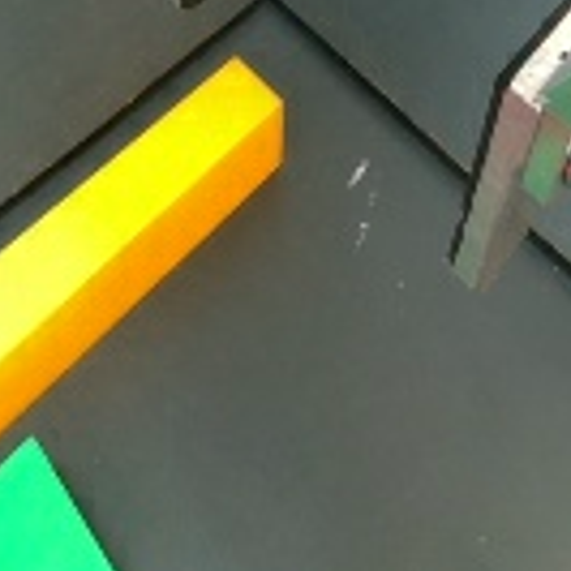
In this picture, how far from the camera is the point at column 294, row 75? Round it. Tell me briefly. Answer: 41 cm from the camera.
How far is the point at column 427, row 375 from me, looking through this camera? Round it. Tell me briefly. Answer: Somewhere near 32 cm.
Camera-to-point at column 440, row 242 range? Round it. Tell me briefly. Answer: The depth is 35 cm.
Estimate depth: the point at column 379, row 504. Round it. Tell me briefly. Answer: Depth: 30 cm.
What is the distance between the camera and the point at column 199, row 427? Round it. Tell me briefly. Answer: Looks like 31 cm.
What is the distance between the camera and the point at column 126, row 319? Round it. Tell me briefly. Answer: 33 cm.
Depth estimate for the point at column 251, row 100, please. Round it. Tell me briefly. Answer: It's about 35 cm away.
